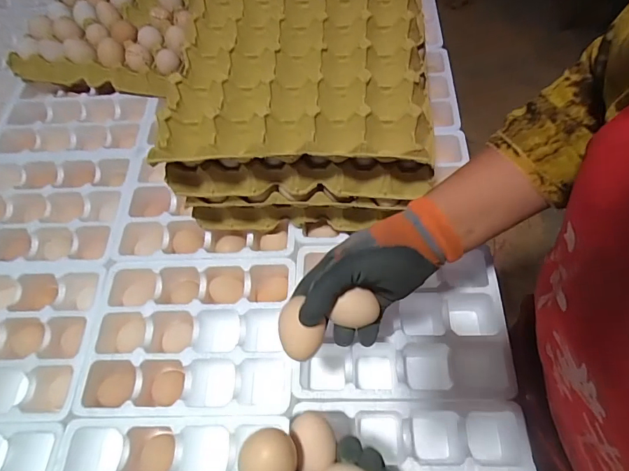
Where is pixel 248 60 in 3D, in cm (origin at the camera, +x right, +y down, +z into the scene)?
(-7.5, -20.3, 47.4)

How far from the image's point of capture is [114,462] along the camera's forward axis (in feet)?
1.420

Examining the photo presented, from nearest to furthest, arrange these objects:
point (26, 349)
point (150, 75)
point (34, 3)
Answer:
point (26, 349)
point (150, 75)
point (34, 3)

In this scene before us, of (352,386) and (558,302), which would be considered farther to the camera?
(352,386)

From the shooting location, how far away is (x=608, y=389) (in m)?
0.217

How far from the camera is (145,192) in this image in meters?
0.606

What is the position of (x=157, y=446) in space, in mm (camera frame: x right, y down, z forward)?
(-173, 235, 460)

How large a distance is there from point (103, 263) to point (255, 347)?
0.238m

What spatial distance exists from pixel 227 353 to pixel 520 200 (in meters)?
0.352

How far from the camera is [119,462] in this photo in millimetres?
432

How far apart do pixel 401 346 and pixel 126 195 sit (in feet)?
1.412

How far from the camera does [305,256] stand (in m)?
0.523

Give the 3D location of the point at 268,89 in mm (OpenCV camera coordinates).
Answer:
(-48, -155, 434)

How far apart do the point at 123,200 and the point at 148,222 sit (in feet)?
0.169

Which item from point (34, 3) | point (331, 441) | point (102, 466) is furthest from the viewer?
point (34, 3)

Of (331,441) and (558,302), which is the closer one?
(558,302)

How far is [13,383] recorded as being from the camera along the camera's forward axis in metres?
0.489

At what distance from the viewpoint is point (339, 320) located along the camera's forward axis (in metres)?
0.359

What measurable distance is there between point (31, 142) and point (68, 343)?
14.47 inches

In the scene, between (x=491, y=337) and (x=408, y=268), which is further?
(x=491, y=337)

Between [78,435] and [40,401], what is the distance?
0.081 metres

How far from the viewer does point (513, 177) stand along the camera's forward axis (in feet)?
1.067

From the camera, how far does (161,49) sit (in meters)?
0.683
